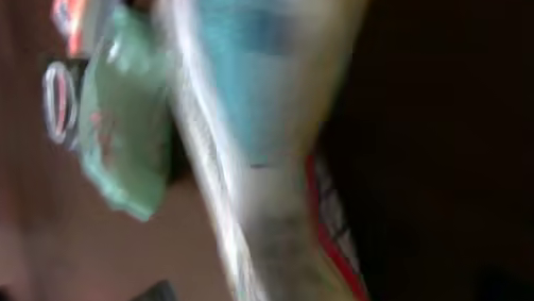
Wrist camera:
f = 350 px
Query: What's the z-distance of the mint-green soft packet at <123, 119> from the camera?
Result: 0.184 metres
